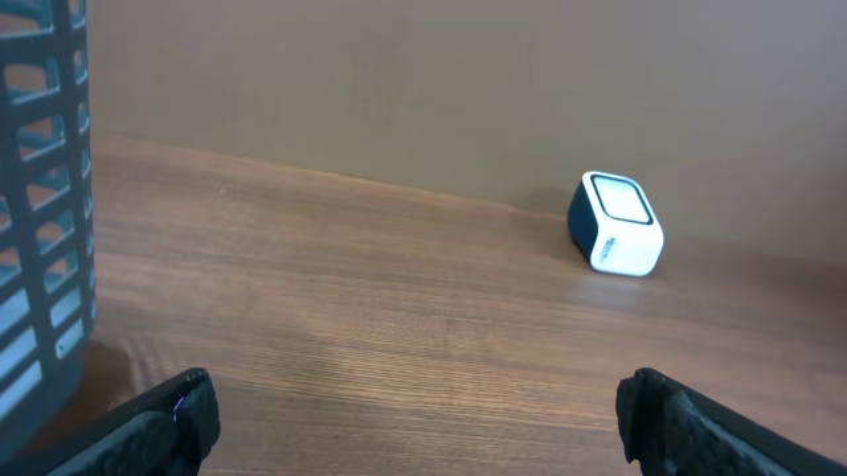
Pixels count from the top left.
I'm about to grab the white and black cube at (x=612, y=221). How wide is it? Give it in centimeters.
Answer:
11.2 cm
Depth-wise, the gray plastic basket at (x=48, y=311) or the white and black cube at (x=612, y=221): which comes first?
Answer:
The gray plastic basket
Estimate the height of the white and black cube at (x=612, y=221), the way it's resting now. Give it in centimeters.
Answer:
8.4 cm
